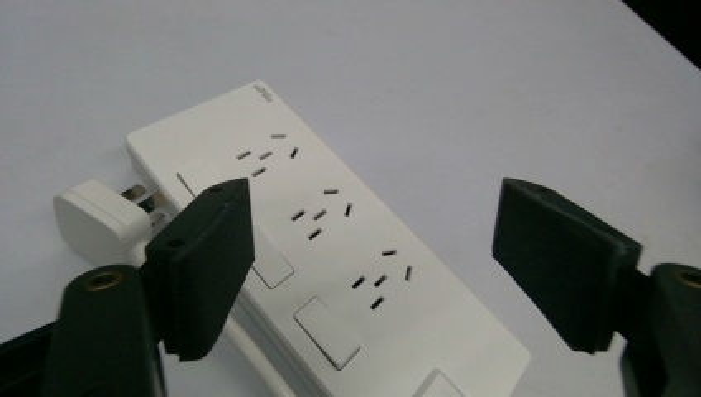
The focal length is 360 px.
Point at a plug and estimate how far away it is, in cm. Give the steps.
Pixel: (106, 229)
Edge pixels: (56, 218), (151, 229)
Span in the image = √((151 - 56)² + (229 - 218)²) = 96 px
Actual span ≈ 3.9 cm
Distance = focal length × actual span / span in the image = 360 × 3.9 / 96 = 14.6 cm
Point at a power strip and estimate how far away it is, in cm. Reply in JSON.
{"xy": [364, 310], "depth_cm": 16.3}
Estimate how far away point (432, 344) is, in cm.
16.3
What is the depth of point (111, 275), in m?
0.07
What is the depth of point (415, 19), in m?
0.34
